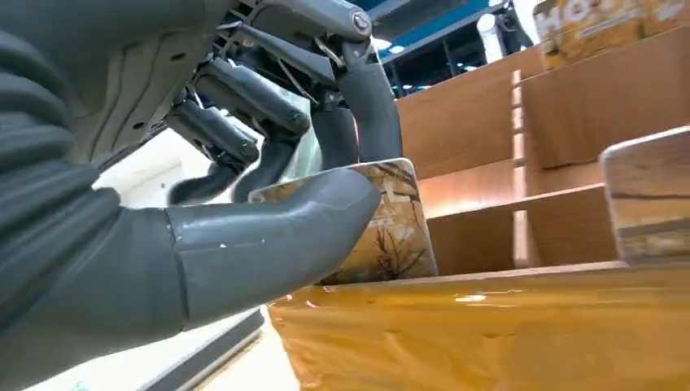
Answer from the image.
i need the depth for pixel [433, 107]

About 0.260m.

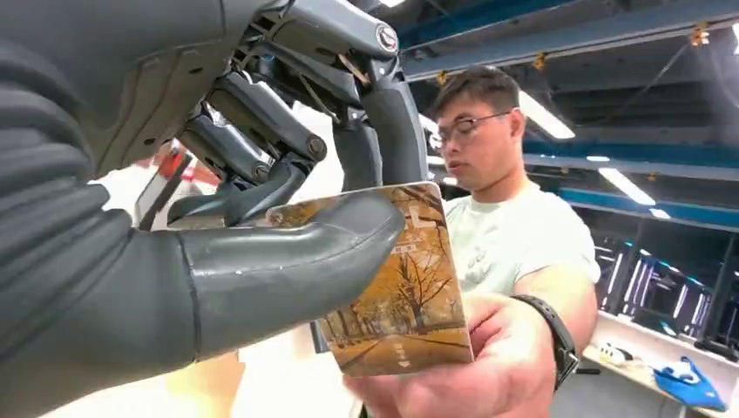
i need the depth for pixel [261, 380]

About 0.500m.

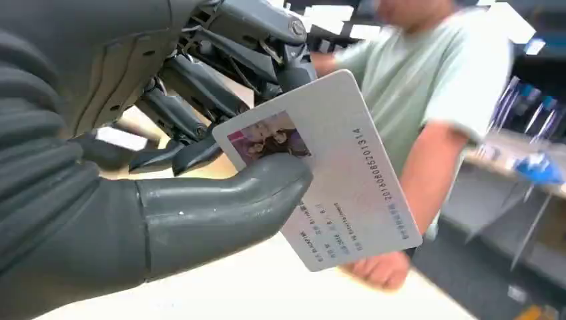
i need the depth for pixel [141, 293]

About 0.408m.

